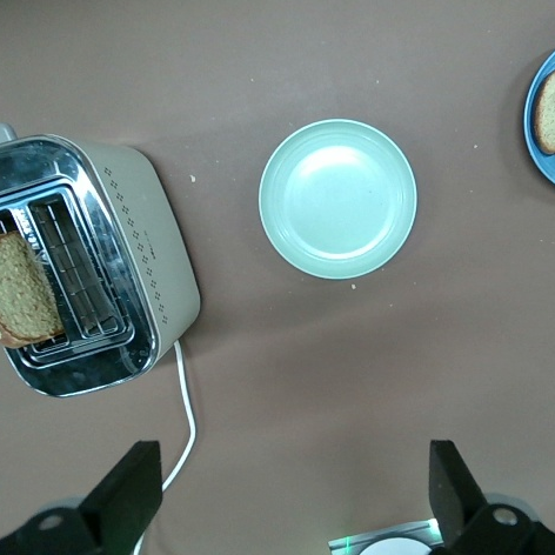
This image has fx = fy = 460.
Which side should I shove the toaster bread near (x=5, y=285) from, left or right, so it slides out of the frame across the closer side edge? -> Right.
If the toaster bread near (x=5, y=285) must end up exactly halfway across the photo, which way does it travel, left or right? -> Right.
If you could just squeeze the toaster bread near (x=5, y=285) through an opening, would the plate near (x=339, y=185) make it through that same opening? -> No.
